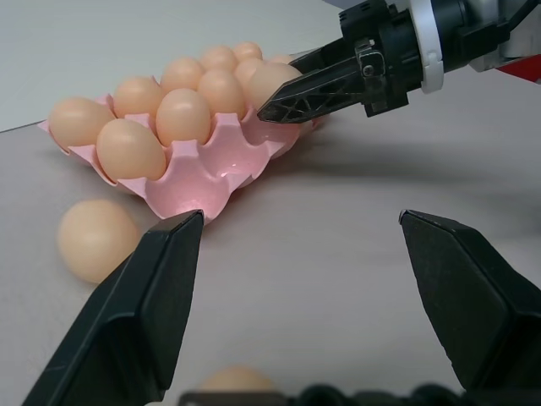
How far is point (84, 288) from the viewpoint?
17.1 centimetres

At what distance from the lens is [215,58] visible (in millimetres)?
304

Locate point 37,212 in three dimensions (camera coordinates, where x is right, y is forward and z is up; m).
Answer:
(-0.142, 0.200, -0.005)

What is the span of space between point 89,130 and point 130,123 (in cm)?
2.9

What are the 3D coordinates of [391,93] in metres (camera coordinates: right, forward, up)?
(0.070, 0.193, 0.065)

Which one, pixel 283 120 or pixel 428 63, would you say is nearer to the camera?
pixel 428 63

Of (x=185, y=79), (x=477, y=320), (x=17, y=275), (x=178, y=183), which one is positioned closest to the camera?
(x=477, y=320)

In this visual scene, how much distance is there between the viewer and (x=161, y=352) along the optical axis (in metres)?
0.07

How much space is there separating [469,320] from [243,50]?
324 mm

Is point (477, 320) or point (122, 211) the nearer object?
point (477, 320)

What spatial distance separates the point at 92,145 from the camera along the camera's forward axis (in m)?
0.20

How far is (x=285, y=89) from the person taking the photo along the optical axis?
210mm

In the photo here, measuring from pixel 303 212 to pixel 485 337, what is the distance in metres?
0.18

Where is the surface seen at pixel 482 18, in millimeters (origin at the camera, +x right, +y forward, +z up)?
(109, 169, 96)

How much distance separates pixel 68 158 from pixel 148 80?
0.265 feet

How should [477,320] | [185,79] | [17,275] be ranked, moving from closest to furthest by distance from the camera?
1. [477,320]
2. [17,275]
3. [185,79]

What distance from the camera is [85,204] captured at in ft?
0.57

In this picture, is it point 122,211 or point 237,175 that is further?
point 237,175

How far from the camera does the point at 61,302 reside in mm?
164

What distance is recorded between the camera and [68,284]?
17.1 centimetres

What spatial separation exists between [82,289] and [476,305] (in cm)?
17.5

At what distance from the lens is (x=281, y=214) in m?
0.24

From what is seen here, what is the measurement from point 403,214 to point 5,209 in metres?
0.22
